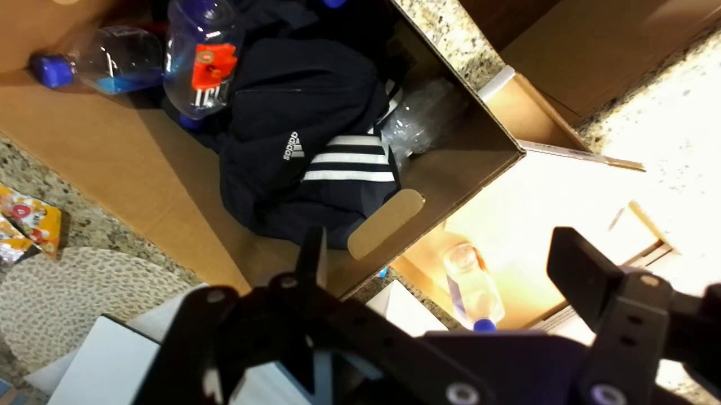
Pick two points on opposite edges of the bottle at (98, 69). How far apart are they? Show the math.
Physical span ≈ 6.2 cm
Edges: (92, 33), (102, 92)
Span in the image = sqrt((102 - 92)^2 + (92 - 33)^2) = 60 px
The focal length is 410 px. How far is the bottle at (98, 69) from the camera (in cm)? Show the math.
Depth = focal length * physical span / span in the image = 410 * 6.2 / 60 = 42.4 cm
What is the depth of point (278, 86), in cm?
45.5
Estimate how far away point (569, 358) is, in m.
0.090
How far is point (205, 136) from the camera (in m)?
0.565
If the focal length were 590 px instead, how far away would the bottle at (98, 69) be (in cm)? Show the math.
Depth = focal length * physical span / span in the image = 590 * 6.2 / 60 = 61.0 cm
